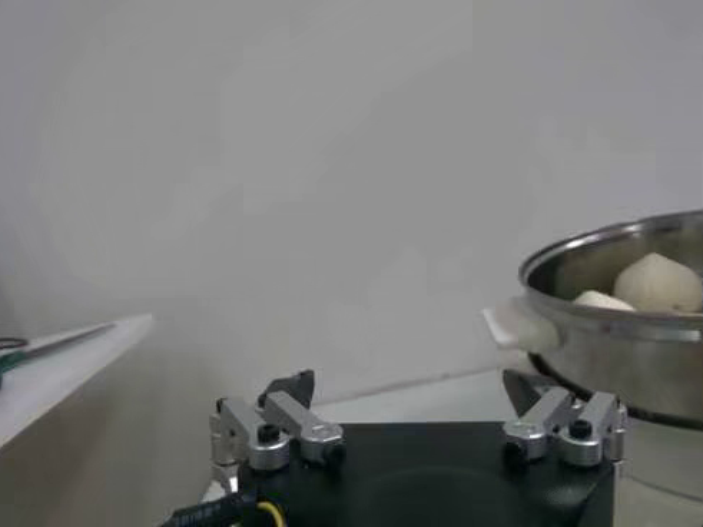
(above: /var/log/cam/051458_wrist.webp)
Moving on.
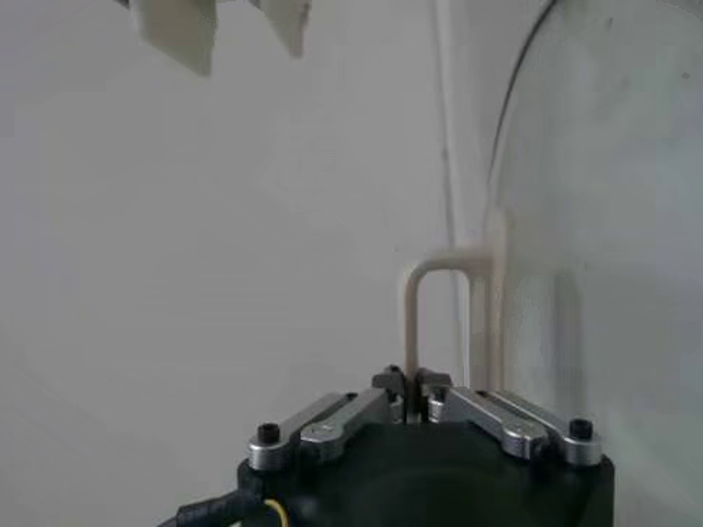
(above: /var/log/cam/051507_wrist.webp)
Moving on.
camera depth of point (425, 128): 56 centimeters
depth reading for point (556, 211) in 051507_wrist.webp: 23 centimeters
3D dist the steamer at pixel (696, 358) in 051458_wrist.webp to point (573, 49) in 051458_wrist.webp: 51 centimeters
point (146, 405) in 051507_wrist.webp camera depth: 62 centimeters
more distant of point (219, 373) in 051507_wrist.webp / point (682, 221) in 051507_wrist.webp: point (219, 373) in 051507_wrist.webp
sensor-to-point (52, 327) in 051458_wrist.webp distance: 75 centimeters
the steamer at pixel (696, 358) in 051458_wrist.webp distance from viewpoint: 25 centimeters
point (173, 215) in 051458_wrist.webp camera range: 70 centimeters
